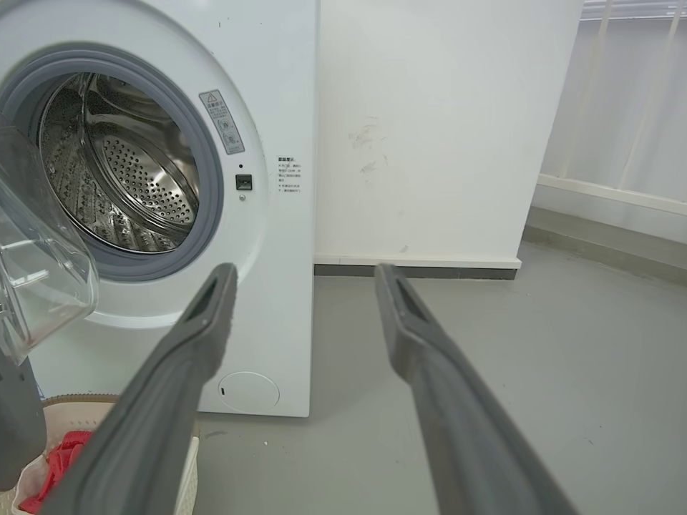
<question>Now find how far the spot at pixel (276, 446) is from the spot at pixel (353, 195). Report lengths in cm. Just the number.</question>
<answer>72.0</answer>
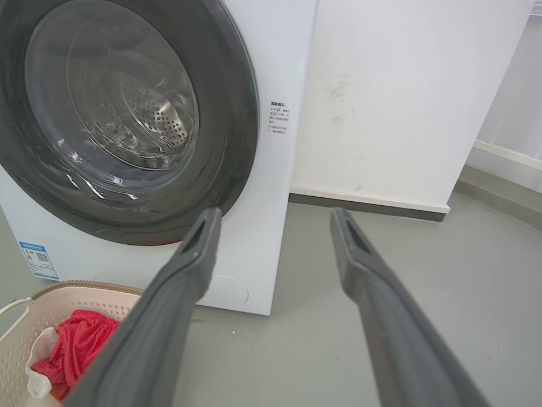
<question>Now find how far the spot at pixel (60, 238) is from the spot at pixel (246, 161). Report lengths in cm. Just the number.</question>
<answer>49.4</answer>
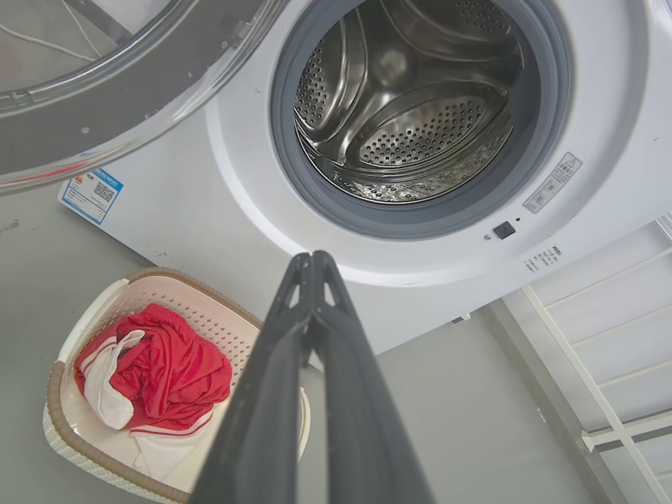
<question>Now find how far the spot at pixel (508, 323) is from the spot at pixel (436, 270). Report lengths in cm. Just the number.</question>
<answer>145.3</answer>
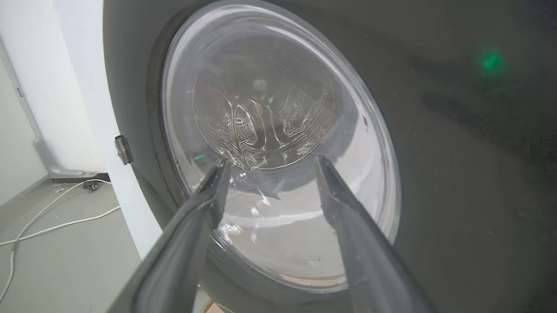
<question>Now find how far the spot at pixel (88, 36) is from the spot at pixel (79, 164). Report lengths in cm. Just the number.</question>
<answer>101.7</answer>
